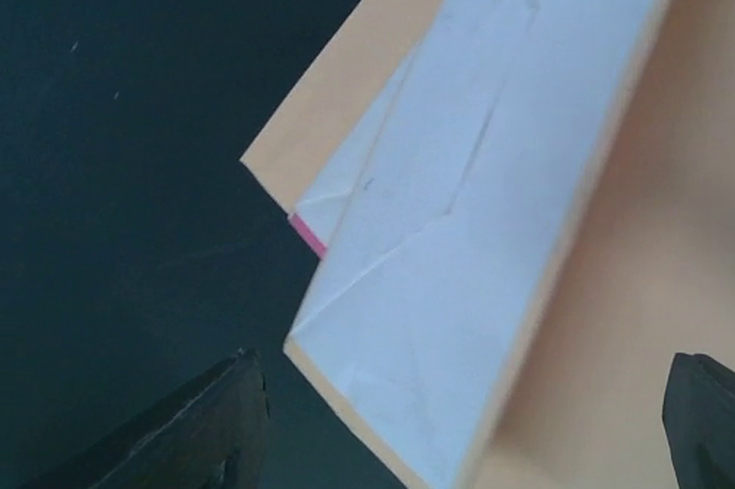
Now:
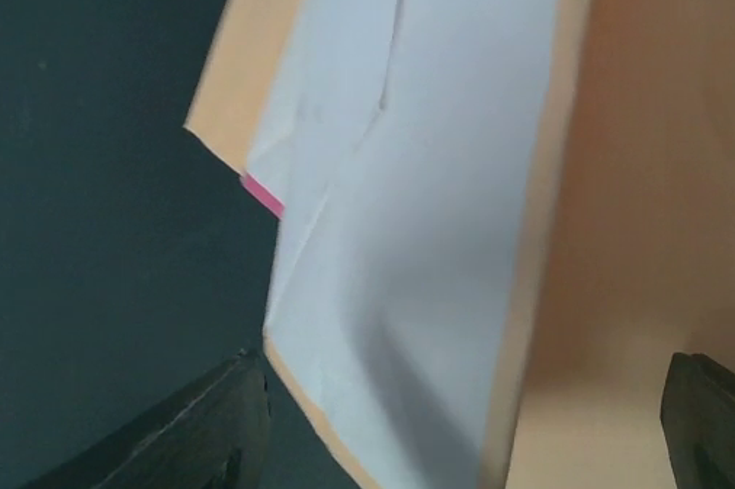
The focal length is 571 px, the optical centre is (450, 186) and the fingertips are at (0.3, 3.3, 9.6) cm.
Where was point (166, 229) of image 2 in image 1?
[190, 233]
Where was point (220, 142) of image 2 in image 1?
[273, 181]
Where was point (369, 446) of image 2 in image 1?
[388, 422]
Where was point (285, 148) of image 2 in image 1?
[339, 204]
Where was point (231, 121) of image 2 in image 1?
[288, 167]
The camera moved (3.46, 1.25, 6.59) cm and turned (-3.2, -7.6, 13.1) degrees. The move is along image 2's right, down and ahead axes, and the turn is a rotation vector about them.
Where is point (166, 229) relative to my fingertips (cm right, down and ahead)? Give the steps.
Same point in image 1: (190, 233)
Lens distortion: small
With the camera's turn undone = (190, 233) rotated by (3.2, 7.6, -13.1) degrees = (290, 246)
Shift in x = 290 − 166 = 124 px
Pixels from centre = 290 − 450 = -160 px
Depth = (focal length × move right − pixels from centre × move ahead) / shift = (571 × 3.46 − (-160) × 6.59) / 124 = (1975.66 − (-1054.4)) / 124 = 3030.06 / 124 = 24.4 cm
Right of the camera ≈ -12.3 cm
Down from the camera ≈ 1.9 cm
Offset = (right, down, depth) − fingertips = (-12.3, 1.9, 24.4) − (0.3, 3.3, 9.6) = (-12.6, -1.4, 14.8) cm
Between the fingers? no
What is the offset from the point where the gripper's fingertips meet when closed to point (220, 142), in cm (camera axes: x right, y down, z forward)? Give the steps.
Same point in image 1: (273, 181)
Lens distortion: small
With the camera's turn undone = (273, 181) rotated by (3.2, 7.6, -13.1) degrees = (352, 181)
Shift in x = 352 − 220 = 132 px
Pixels from centre = 352 − 450 = -98 px
Depth = (focal length × move right − pixels from centre × move ahead) / shift = (571 × 3.46 − (-98) × 6.59) / 132 = (1975.66 − (-645.82)) / 132 = 2621.48 / 132 = 19.9 cm
Right of the camera = (x − centre x) × depth / focal length = (220 − 450) × 19.9 / 571 = -8.0 cm
Down from the camera = (y − centre y) × depth / focal length = (142 − 186) × 19.9 / 571 = -1.5 cm
Offset = (right, down, depth) − fingertips = (-8.0, -1.5, 19.9) − (0.3, 3.3, 9.6) = (-8.3, -4.8, 10.3) cm
Between the fingers? no
